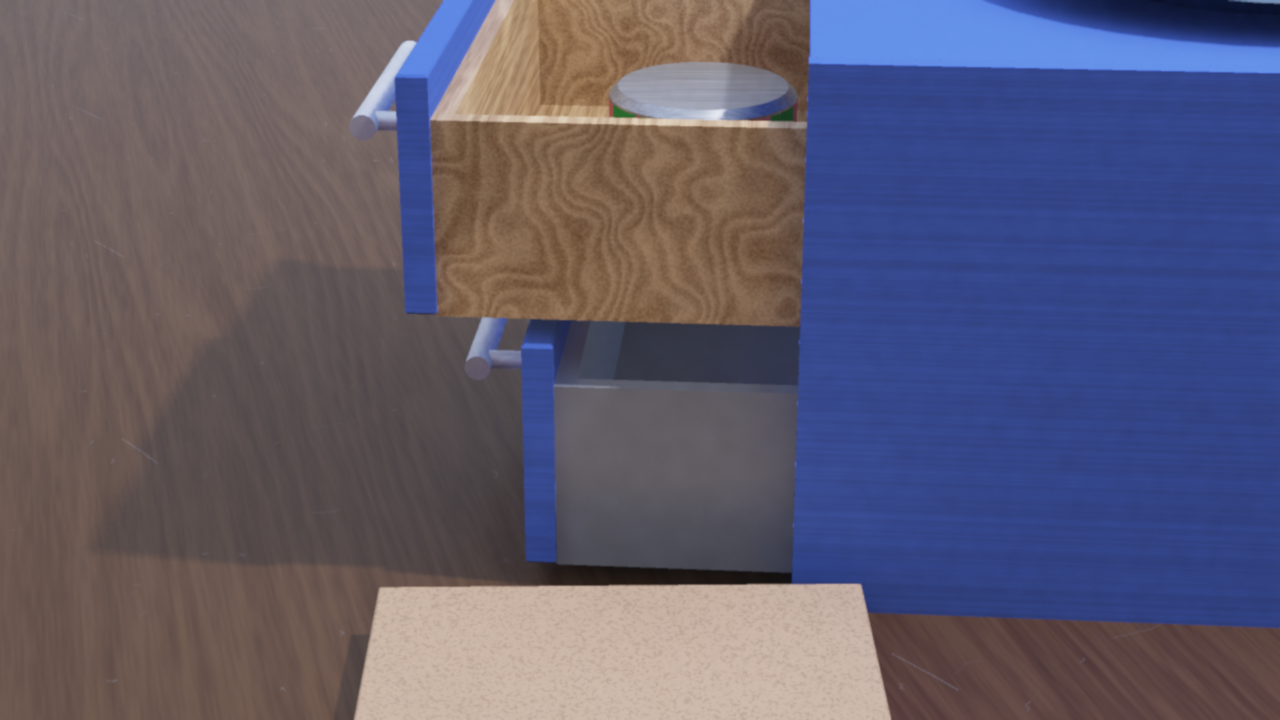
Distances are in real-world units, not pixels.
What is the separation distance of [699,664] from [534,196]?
18.2 cm

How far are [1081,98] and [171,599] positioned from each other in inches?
15.67

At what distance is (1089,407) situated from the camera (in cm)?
80.0

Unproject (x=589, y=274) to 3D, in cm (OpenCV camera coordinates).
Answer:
(-1.9, -3.2, 80.9)

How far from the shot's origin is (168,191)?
130.1 centimetres

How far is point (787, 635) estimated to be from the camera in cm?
78.3

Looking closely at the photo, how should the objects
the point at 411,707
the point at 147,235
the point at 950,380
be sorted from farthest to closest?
the point at 147,235 > the point at 950,380 > the point at 411,707

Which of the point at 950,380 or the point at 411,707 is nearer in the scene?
the point at 411,707

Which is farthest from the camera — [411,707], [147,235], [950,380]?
[147,235]

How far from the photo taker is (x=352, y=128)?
87.8cm

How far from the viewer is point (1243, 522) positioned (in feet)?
2.671

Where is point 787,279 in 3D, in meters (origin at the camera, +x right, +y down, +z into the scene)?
(0.055, -0.030, 0.804)

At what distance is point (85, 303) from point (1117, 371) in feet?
1.904

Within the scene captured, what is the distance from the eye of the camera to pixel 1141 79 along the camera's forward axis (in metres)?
0.749

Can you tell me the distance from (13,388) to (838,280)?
1.477 feet

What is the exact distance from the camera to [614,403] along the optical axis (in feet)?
2.722

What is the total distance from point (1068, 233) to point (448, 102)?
9.21 inches

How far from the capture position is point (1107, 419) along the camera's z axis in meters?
0.801

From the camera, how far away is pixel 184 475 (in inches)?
37.42

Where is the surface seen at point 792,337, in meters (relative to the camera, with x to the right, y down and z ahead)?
(0.075, -0.011, 1.065)

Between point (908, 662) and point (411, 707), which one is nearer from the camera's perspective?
point (411, 707)

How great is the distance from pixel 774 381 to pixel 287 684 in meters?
0.314
